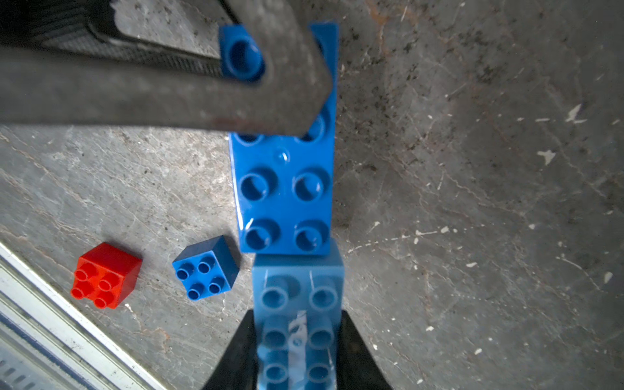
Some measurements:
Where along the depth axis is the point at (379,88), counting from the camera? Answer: 12.9 centimetres.
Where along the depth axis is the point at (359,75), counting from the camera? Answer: 12.8 centimetres.
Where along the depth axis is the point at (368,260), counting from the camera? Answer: 16.6 centimetres.
